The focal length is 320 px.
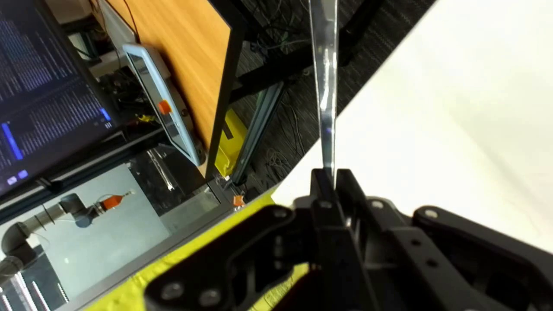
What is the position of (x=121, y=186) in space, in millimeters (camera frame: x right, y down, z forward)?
(-1515, 301, 3095)

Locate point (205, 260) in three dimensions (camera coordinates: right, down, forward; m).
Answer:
(-0.021, 0.031, 0.093)

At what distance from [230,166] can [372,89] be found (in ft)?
6.42

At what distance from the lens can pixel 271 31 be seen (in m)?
1.38

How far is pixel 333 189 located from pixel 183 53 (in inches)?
20.12

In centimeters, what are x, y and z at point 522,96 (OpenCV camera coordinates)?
(11.7, -2.8, 15.2)

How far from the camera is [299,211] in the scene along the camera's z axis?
0.13m

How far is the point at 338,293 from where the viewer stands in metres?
0.07

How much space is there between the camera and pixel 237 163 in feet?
6.88

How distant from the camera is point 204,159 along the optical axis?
0.77 metres

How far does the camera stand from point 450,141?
0.637 feet

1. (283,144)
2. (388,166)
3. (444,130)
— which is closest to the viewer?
(444,130)

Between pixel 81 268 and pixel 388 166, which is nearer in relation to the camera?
pixel 388 166

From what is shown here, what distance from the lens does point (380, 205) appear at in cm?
12.6

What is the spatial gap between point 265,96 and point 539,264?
135.7 centimetres

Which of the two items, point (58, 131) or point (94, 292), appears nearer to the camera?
point (58, 131)

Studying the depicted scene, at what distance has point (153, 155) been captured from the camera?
10.179 ft

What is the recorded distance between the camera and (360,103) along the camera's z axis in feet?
0.77

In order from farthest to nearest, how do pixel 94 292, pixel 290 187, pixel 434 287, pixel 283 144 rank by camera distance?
pixel 94 292, pixel 283 144, pixel 290 187, pixel 434 287

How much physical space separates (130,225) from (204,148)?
103.88 inches

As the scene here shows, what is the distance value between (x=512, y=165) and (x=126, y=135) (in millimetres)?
2662

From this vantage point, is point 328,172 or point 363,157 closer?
point 328,172

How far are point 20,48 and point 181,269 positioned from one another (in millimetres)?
882
